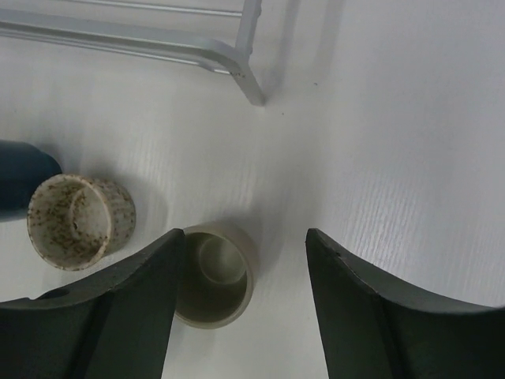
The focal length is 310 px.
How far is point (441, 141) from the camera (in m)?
0.21
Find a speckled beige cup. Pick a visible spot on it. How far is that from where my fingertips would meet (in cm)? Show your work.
Where the fingertips would meet: pixel (244, 234), depth ≈ 14.9 cm
Speckled beige cup: pixel (81, 217), depth ≈ 26.1 cm
Forward = object depth - fingertip depth = 26.1 - 14.9 = 11.2 cm
Right of the fingertips ≈ -14.1 cm
Down from the fingertips ≈ 0.1 cm
Straight-line distance = sqrt(forward^2 + right^2 + down^2) = sqrt(11.2^2 + (-14.1)^2 + 0.1^2) = 18.0 cm
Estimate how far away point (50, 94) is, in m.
0.27
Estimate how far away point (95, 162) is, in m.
0.26
